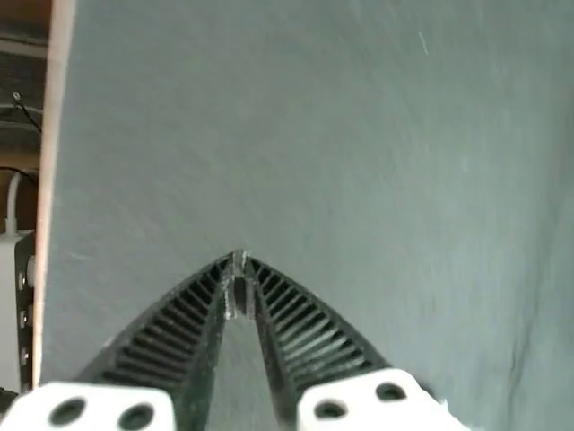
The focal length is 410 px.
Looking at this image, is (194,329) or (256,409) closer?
(194,329)

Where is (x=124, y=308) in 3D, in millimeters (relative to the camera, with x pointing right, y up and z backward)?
(-84, -53, -221)

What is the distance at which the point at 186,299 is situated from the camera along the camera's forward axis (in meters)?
0.110

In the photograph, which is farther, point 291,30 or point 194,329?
point 291,30

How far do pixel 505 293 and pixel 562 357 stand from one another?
64 millimetres

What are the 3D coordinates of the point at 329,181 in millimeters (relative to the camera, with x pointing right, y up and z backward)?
(28, 16, -227)

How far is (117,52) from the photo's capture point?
0.670ft

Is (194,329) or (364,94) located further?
(364,94)

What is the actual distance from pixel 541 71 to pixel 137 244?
250 mm

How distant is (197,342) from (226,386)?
15.4 centimetres

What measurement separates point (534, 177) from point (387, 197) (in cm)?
9.3

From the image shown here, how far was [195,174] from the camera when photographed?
21.7cm

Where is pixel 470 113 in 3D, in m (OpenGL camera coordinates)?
(0.110, 0.056, -0.235)

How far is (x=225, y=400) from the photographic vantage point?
23.3 centimetres

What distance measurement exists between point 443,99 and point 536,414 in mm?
212

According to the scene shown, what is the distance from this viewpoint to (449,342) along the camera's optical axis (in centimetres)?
24.9

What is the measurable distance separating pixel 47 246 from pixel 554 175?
291 millimetres

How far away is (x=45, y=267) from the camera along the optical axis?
212 mm

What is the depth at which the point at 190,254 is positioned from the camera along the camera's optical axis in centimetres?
22.2

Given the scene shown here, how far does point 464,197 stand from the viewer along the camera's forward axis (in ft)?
0.787

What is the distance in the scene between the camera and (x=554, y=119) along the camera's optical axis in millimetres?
243
